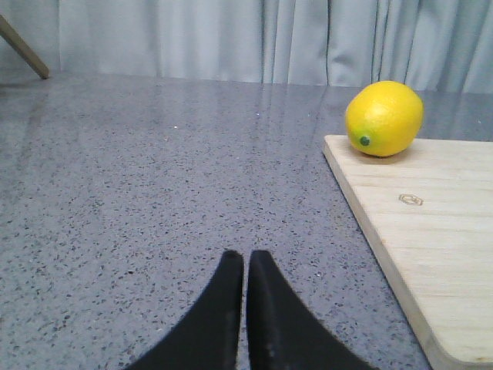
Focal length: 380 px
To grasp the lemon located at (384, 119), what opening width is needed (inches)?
2.6 in.

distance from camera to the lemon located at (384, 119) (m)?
0.326 m.

